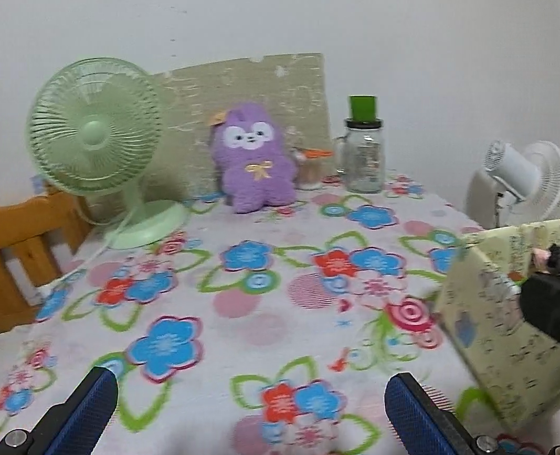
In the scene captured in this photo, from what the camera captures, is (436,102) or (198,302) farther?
(436,102)

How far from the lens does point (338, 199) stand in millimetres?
595

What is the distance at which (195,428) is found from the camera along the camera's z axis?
0.213 m

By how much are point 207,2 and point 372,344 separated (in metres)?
0.661

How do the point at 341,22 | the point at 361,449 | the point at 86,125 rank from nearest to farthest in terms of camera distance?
the point at 361,449 → the point at 86,125 → the point at 341,22

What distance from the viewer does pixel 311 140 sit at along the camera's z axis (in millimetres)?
702

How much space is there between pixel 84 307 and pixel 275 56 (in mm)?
583

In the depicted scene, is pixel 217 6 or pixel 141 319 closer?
pixel 141 319

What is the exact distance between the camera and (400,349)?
27.0cm

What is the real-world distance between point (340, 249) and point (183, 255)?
22.7 centimetres

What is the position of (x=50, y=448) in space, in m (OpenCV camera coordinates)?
(-0.057, 0.053, 0.051)

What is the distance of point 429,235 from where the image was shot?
451 millimetres

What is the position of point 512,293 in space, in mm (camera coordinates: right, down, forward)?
(167, 38, 183)

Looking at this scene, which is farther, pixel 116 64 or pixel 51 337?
pixel 116 64

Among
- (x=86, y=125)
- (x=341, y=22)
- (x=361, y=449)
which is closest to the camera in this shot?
(x=361, y=449)

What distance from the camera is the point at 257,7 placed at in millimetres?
555

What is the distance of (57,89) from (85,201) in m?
0.335

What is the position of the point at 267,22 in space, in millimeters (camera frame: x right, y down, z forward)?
(-15, -430, 574)

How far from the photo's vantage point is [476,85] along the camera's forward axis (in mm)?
709

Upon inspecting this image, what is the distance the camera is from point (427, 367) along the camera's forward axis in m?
0.248

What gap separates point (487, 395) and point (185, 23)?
740mm

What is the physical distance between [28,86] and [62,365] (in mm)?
599

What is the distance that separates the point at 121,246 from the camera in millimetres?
514
